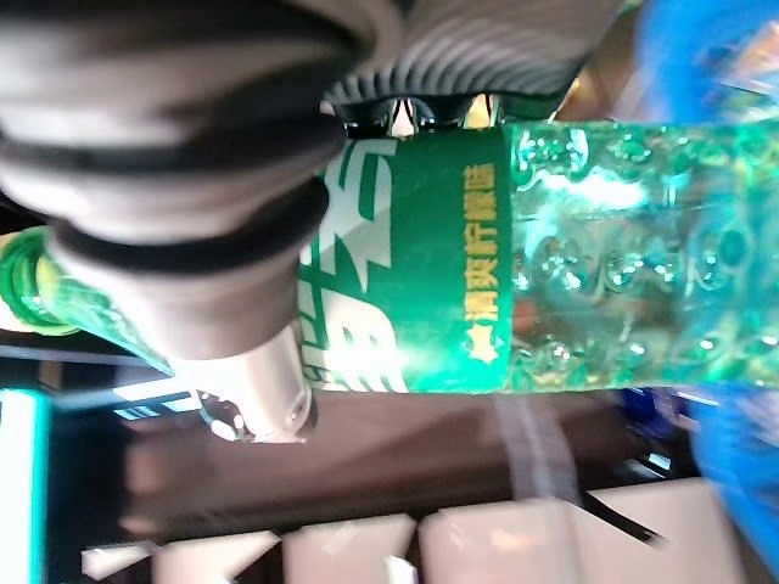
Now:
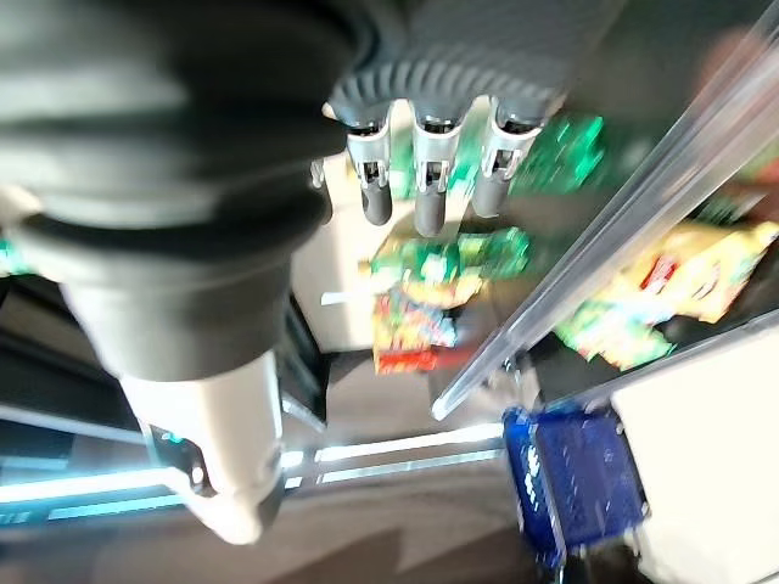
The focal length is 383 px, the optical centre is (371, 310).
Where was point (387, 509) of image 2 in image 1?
hidden
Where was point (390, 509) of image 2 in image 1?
hidden
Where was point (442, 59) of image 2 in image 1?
moved
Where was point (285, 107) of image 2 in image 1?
on the gripper
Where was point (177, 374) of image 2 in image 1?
moved
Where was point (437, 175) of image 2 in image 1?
moved
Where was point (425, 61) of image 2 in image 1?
moved
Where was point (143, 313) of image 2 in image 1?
moved
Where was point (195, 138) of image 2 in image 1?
on the gripper
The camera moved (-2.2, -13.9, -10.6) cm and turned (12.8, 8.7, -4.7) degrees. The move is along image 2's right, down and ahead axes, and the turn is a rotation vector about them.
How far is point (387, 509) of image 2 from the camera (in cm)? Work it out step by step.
Same point in image 1: hidden, so can't triangulate
Estimated depth ≈ 124.2 cm
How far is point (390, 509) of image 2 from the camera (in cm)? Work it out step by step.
Same point in image 1: hidden, so can't triangulate
Estimated depth ≈ 124.2 cm
